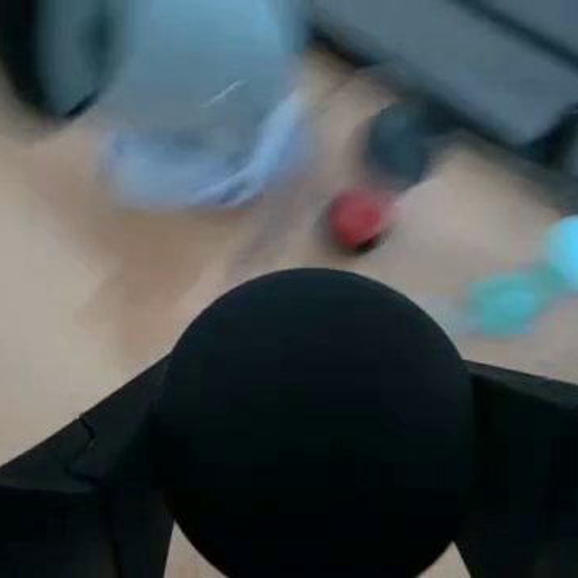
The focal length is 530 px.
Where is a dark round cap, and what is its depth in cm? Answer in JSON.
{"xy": [313, 415], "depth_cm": 7.3}
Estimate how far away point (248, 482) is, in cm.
7.2
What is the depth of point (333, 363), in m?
0.075
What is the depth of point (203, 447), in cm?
7.4
